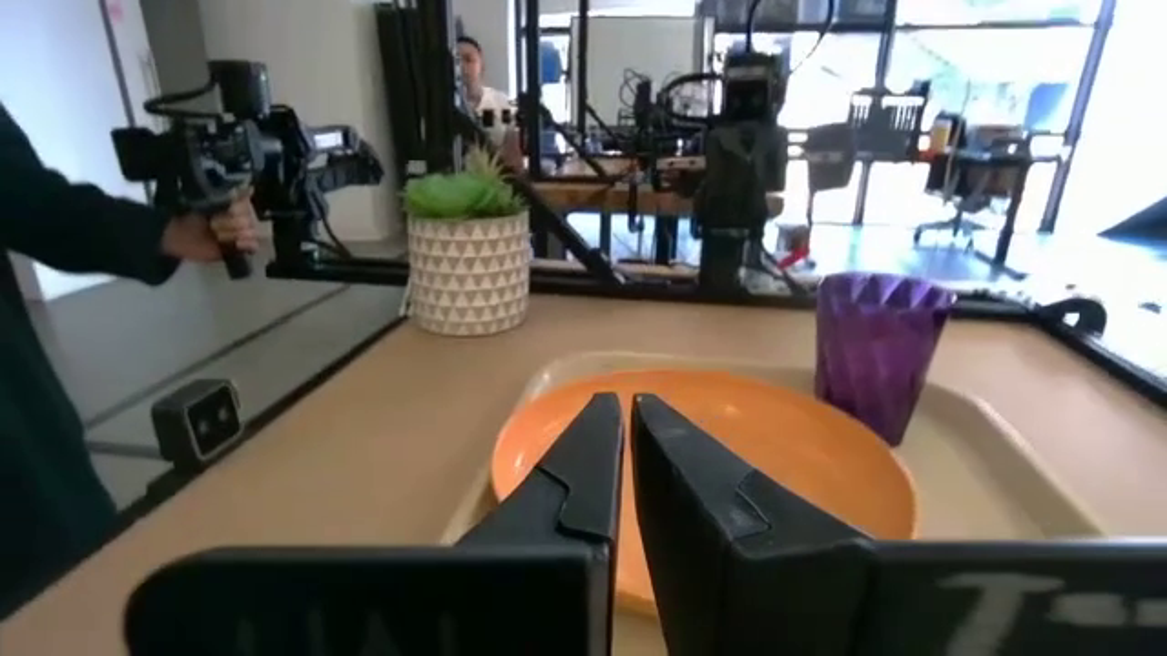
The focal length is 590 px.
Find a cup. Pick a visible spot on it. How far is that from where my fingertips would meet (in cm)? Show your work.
Where the fingertips would meet: pixel (639, 426), depth ≈ 10.9 cm
Cup: pixel (881, 356), depth ≈ 41.1 cm
Ahead = object depth − fingertip depth = 41.1 − 10.9 = 30.2 cm
Right of the fingertips ≈ 19.9 cm
Down from the fingertips ≈ 0.3 cm
Total distance = √(ahead² + right² + down²) = √(30.2² + 19.9² + 0.3²) = 36.2 cm
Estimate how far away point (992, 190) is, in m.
3.710
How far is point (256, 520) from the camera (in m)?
0.370
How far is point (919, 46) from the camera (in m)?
3.859
